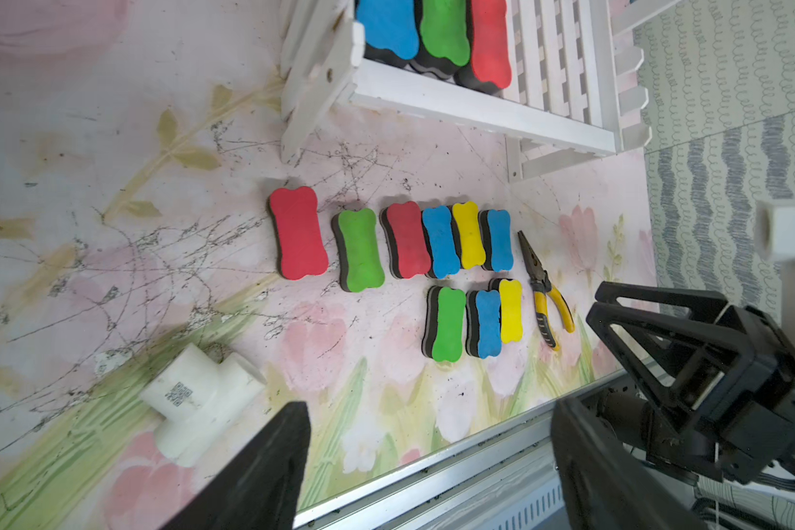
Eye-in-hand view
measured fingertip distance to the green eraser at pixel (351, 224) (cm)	21.9
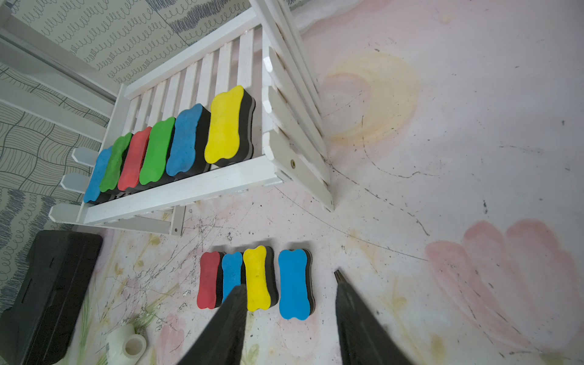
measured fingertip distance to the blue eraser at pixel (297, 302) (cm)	16.1
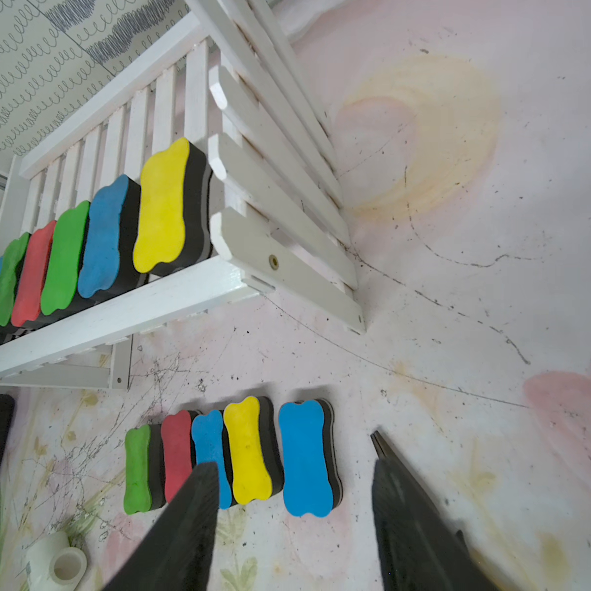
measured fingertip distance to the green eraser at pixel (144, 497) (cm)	27.8
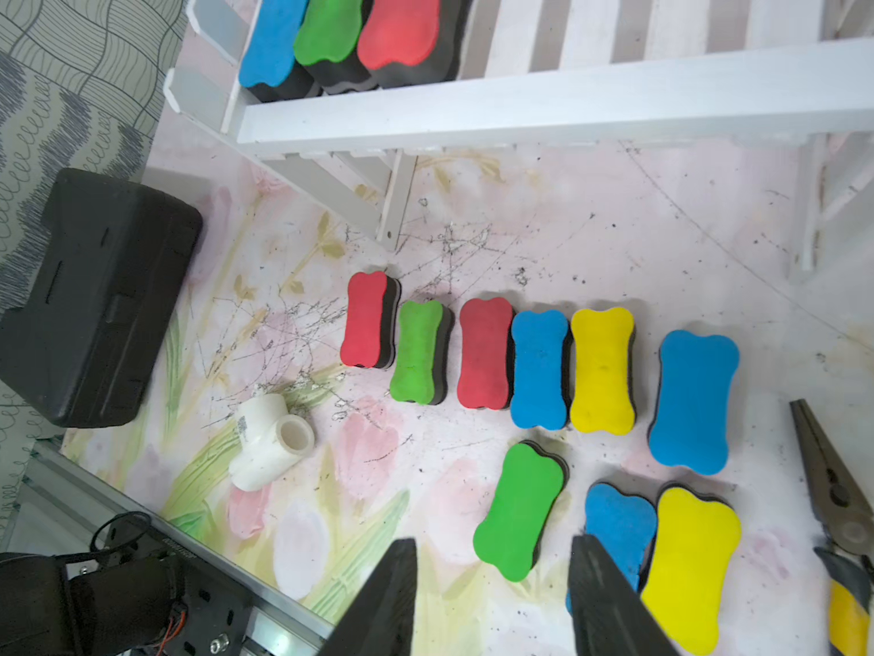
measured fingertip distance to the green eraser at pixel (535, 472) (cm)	14.5
